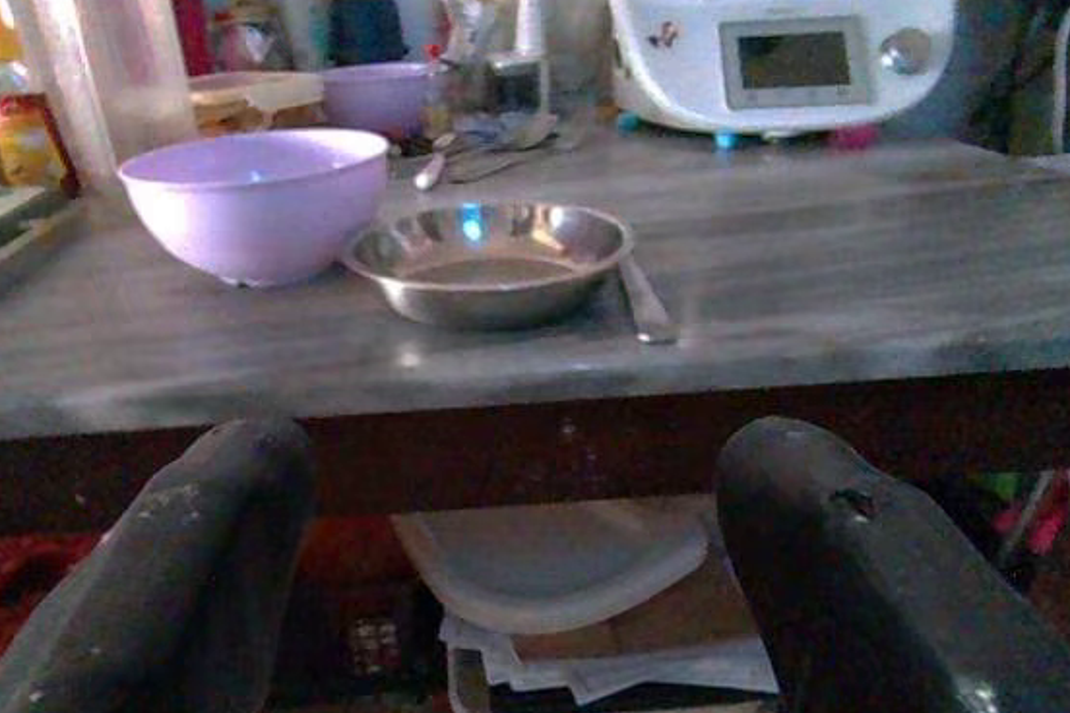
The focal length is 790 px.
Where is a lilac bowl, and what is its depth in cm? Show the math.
Pixel: (258, 208)
Endpoints: (143, 220), (380, 198)
Size in pixels = √((380 - 143)² + (220 - 198)²) = 238 px
Physical size ≈ 12.1 cm
Depth = focal length · physical size / size in pixels = 790 · 12.1 / 238 = 40.2 cm
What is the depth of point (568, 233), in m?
0.42
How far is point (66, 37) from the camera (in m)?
0.52
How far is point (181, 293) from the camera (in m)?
0.43
